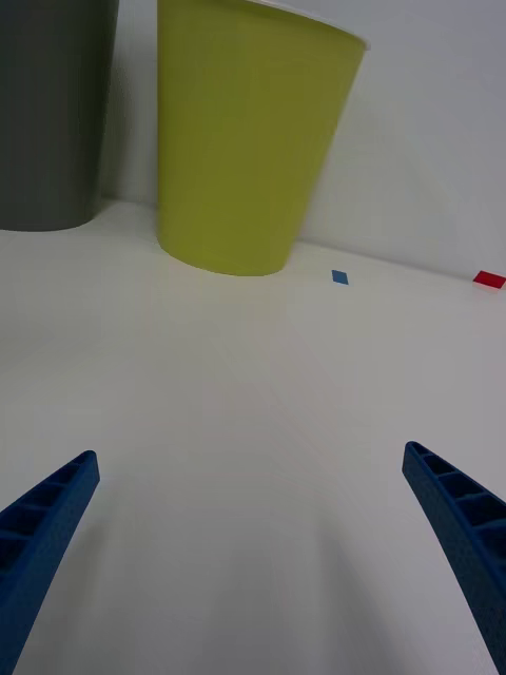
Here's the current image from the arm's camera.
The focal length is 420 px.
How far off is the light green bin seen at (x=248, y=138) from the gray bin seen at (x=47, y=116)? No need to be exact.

roughly 187 mm

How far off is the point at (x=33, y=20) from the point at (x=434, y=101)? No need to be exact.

roughly 433 mm

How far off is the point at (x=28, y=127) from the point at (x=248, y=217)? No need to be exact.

roughly 216 mm

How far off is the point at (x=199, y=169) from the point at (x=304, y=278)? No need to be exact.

roughly 171 mm

